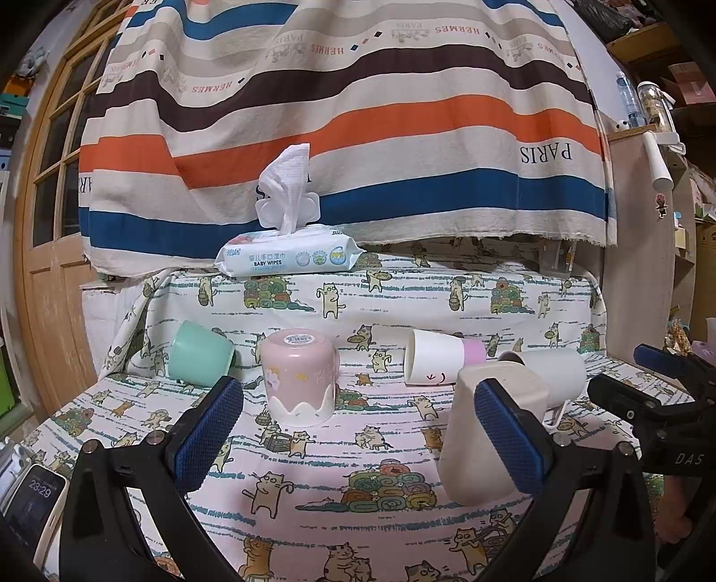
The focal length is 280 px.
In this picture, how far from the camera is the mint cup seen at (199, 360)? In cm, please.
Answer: Around 32.8 centimeters
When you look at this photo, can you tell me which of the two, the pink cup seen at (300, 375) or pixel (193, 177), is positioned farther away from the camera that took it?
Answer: Pixel (193, 177)
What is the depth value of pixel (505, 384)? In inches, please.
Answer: Around 6.4 inches
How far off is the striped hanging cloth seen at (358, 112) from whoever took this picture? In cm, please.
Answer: Around 38.6 centimeters
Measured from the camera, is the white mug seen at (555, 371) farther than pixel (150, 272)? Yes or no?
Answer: No
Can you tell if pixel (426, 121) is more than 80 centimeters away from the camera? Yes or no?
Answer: No
